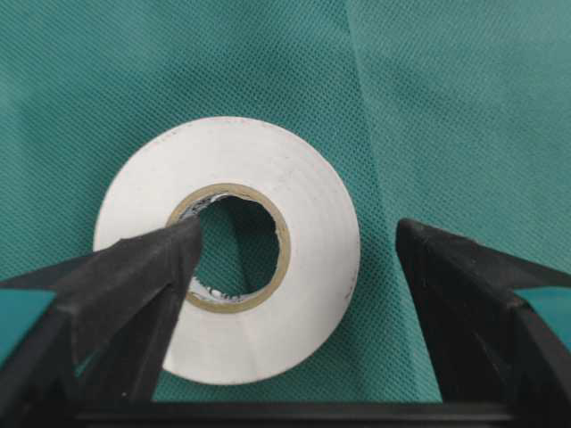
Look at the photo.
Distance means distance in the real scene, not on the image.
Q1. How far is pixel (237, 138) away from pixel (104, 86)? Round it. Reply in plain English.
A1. Going straight from pixel (237, 138) to pixel (104, 86) covers 2 in.

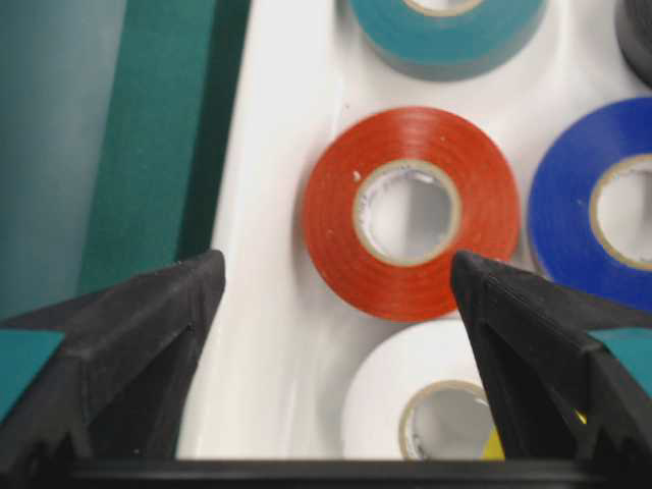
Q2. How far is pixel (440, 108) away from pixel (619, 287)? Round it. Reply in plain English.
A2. Going straight from pixel (440, 108) to pixel (619, 287) covers 3 in.

